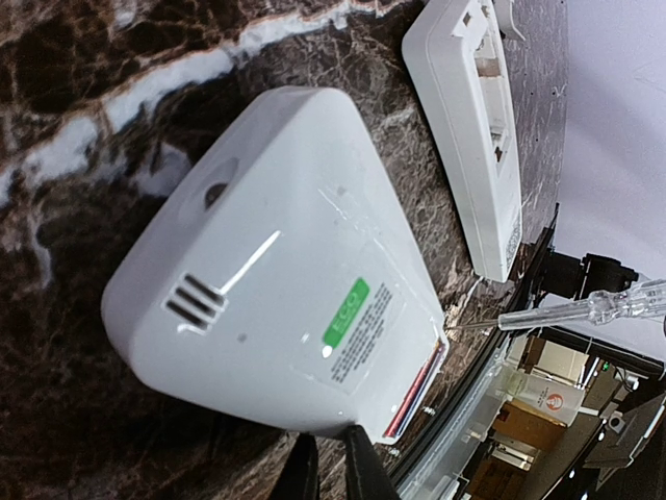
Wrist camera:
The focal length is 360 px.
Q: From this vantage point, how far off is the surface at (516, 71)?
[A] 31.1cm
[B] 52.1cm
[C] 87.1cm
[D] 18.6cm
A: [D]
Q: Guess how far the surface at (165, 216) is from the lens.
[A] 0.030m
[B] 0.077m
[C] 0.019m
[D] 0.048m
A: [D]
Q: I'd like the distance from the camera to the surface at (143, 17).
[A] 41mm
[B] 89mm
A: [A]
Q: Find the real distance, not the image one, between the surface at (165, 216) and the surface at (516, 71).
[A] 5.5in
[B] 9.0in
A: [B]
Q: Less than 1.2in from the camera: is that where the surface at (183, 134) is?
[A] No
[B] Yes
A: [A]
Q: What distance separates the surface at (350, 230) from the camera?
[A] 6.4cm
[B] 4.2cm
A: [A]
